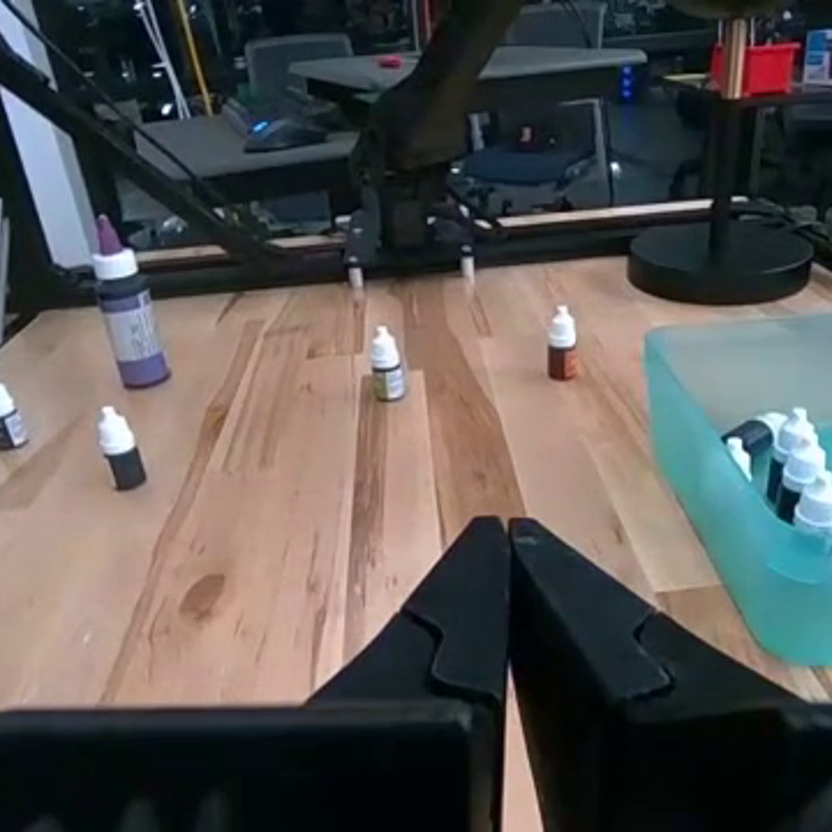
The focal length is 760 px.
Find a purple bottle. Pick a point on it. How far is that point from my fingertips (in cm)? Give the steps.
Where the fingertips would meet: at (511, 547), depth ~ 10.9 cm
Purple bottle: at (128, 310), depth ~ 52.4 cm
Forward = object depth - fingertip depth = 52.4 - 10.9 = 41.5 cm
Right of the fingertips ~ -22.7 cm
Down from the fingertips ~ -9.4 cm
Total distance = sqrt(forward**2 + right**2 + down**2) = sqrt(41.5**2 + (-22.7)**2 + (-9.4)**2) = 48.2 cm
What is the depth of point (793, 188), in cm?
343.8
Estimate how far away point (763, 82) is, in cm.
218.7
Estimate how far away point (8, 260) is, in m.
0.70
